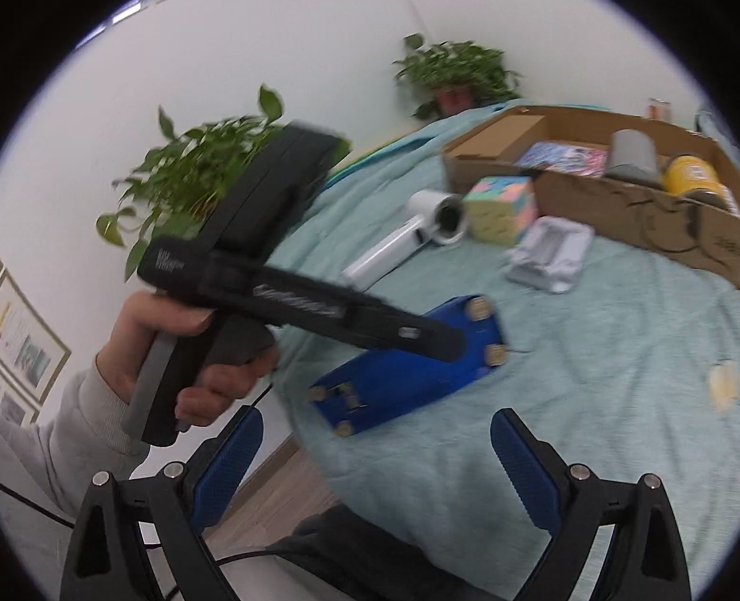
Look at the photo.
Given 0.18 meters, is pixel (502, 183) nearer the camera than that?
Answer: no
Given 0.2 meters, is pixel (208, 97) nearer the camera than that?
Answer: no
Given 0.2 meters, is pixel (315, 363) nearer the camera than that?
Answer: no
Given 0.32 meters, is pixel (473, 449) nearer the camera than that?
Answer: yes
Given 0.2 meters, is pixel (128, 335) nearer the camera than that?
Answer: yes
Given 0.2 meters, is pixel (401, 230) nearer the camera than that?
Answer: no
